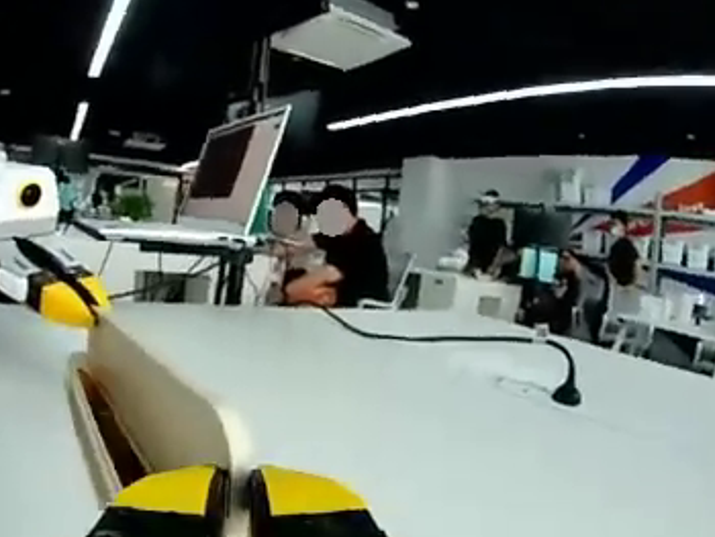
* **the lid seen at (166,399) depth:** 164 mm.
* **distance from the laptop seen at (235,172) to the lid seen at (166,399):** 688 mm.
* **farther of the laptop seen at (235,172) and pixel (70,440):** The laptop seen at (235,172).
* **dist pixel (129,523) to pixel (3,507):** 125 mm.
